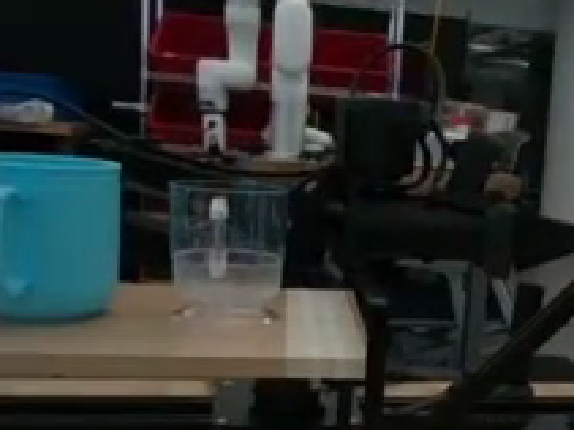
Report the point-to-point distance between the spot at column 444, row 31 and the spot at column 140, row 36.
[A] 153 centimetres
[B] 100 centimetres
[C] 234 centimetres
[A] 153 centimetres
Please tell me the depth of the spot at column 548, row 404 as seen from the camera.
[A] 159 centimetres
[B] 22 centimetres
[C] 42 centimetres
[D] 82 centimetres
[D] 82 centimetres
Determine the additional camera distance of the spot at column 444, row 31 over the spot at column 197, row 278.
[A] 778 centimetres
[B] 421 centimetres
[B] 421 centimetres
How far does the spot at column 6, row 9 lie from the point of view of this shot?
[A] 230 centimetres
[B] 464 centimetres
[B] 464 centimetres
